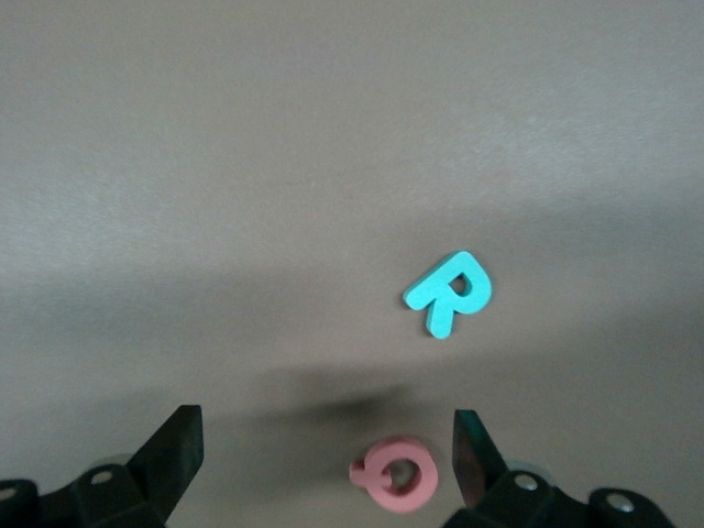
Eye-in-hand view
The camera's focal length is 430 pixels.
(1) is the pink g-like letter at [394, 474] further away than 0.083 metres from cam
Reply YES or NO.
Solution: YES
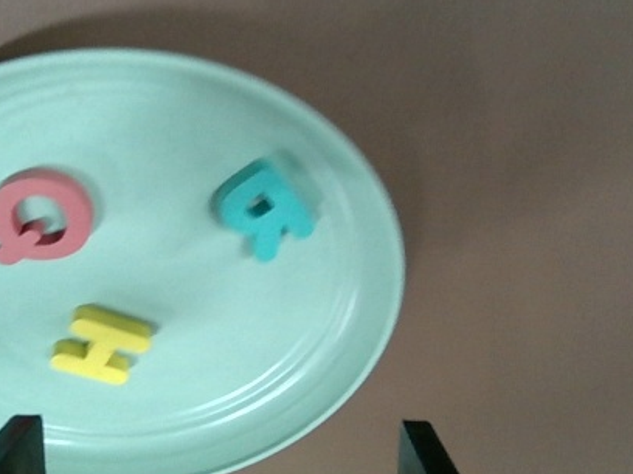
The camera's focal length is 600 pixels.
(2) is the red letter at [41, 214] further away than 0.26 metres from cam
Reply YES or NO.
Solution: NO
